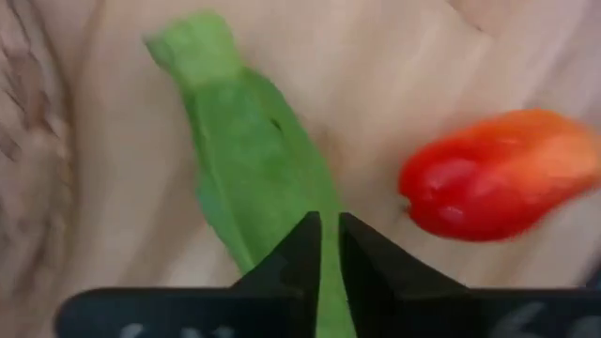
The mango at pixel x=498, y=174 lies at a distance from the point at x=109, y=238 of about 19.9 centimetres.
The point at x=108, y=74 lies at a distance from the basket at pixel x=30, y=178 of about 6.0 centimetres.
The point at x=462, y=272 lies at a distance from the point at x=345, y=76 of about 17.1 centimetres.
